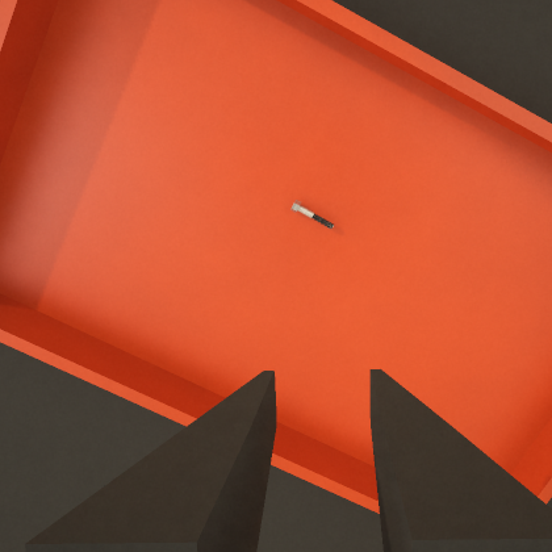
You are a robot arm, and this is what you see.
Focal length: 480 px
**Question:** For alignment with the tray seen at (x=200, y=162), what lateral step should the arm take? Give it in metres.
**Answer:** 0.055 metres left.

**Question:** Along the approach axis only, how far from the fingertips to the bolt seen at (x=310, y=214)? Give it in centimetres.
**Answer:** Approx. 9.0 centimetres.

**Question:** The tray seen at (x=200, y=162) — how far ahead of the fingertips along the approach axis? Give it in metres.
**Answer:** Approx. 0.093 metres.

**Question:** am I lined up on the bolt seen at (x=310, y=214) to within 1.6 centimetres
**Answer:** No.

